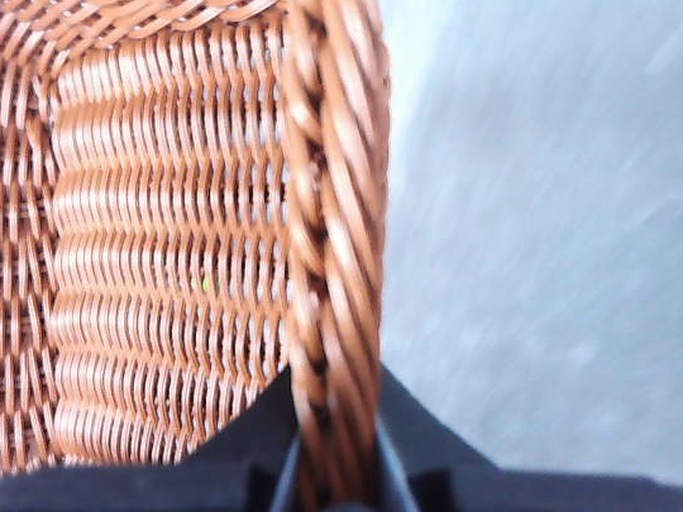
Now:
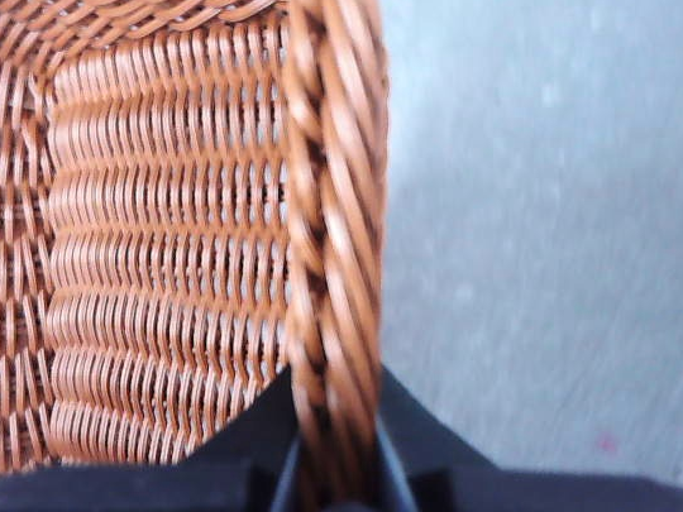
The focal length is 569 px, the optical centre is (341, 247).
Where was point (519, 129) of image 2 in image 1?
[631, 113]
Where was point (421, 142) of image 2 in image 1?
[502, 148]
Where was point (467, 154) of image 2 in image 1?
[564, 157]
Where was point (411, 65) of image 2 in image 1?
[475, 51]
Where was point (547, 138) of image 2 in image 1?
[672, 119]
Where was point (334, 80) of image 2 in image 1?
moved
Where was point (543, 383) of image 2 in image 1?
out of view
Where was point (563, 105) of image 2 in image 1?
out of view
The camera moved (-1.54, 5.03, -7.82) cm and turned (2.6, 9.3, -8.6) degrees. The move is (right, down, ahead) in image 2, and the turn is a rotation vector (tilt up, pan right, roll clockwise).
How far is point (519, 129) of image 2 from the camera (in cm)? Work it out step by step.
Same point in image 1: (631, 113)
Lens distortion: small
Without the rotation = (631, 113) rotated by (-2.6, -9.3, 8.6) degrees = (534, 183)
Parallax in y = 183 - 129 = 54 px
Pixels from centre = 183 - 247 = -64 px
Depth = (focal length * move down - pixels from centre * move ahead) / parallax = (569 * 5.03 - (-64) * (-7.82)) / 54 = (2862.07 - 500.48) / 54 = 2361.59 / 54 = 43.7 cm
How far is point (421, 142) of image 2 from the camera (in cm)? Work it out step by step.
Same point in image 1: (502, 148)
Lens distortion: small
Without the rotation = (502, 148) rotated by (-2.6, -9.3, 8.6) degrees = (416, 195)
Parallax in y = 195 - 142 = 53 px
Pixels from centre = 195 - 247 = -52 px
Depth = (focal length * move down - pixels from centre * move ahead) / parallax = (569 * 5.03 - (-52) * (-7.82)) / 53 = (2862.07 - 406.64) / 53 = 2455.43 / 53 = 46.3 cm
